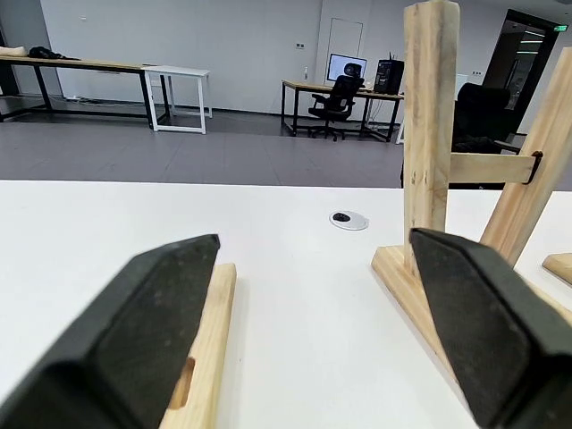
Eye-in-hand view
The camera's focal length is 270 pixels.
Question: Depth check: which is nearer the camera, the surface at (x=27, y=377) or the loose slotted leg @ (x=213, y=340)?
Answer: The surface at (x=27, y=377)

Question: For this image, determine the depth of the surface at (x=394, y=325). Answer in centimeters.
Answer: Approx. 26.4 centimeters

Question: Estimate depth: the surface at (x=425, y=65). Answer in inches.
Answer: Approx. 7.7 inches

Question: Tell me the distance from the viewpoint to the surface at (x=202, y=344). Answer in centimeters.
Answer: Approx. 20.5 centimeters

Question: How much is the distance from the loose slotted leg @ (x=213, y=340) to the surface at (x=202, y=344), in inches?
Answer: Approx. 0.3 inches

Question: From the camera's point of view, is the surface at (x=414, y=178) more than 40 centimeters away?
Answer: No

